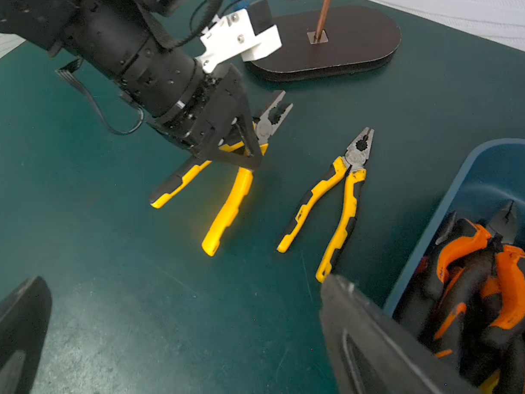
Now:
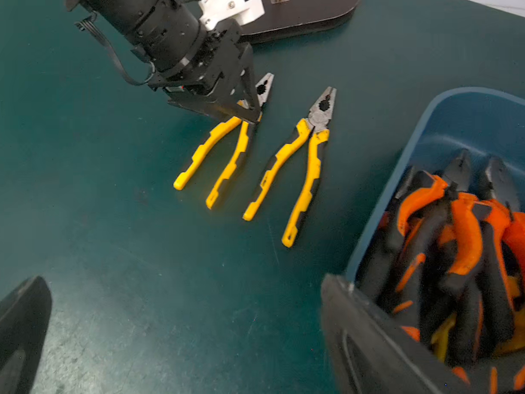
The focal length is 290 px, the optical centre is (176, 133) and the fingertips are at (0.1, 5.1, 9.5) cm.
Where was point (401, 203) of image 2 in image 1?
[440, 250]
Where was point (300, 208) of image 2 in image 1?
[335, 245]
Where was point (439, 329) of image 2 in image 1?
[482, 386]
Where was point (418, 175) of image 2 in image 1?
[459, 223]
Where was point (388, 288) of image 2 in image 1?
[427, 334]
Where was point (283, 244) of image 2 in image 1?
[316, 279]
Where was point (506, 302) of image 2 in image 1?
out of view
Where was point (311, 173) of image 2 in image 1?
[347, 211]
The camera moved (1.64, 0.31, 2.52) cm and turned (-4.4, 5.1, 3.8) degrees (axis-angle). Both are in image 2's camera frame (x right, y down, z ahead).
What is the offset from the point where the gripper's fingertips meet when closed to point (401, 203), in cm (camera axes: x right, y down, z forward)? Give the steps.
In image 1: (440, 250)
Lens distortion: small
With the camera's turn undone = (440, 250) rotated by (4.4, -5.1, -3.8) degrees = (396, 202)
Parallax in x = 396 - 401 = -5 px, too small to triangulate
Depth ≈ 23.0 cm
Right of the camera ≈ 17.8 cm
Down from the camera ≈ 5.2 cm
Offset = (right, down, depth) - fingertips = (17.8, 5.2, 23.0) - (0.1, 5.1, 9.5) = (17.7, 0.1, 13.5) cm
Is that point where the fingertips would close? no
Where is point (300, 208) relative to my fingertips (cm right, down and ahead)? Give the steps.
In image 1: (335, 245)
Lens distortion: small
With the camera's turn undone = (335, 245) rotated by (4.4, -5.1, -3.8) degrees = (305, 207)
Parallax in x = 305 - 300 = 5 px, too small to triangulate
Depth ≈ 28.8 cm
Right of the camera ≈ 12.3 cm
Down from the camera ≈ 6.9 cm
Offset = (right, down, depth) - fingertips = (12.3, 6.9, 28.8) - (0.1, 5.1, 9.5) = (12.2, 1.8, 19.3) cm
Is that point where the fingertips would close? no
